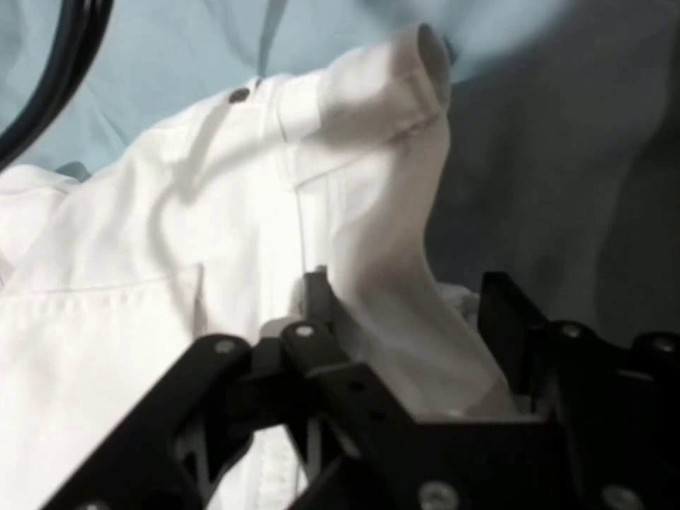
The range from the camera to the surface at column 324, row 141 is 7.0 inches.
The estimated depth of the surface at column 424, row 375 from the camera is 5.8 inches.
From where the picture was taken, the surface at column 596, row 320 is about 6.8 inches away.
When the surface at column 343, row 59 and the surface at column 115, row 363 are compared by distance to the camera, the closer is the surface at column 343, row 59.
distance from the surface at column 324, row 141 to the surface at column 596, row 320 is roughly 4.2 inches
Judging by eye, the surface at column 498, row 180 is 7.1 inches from the camera.
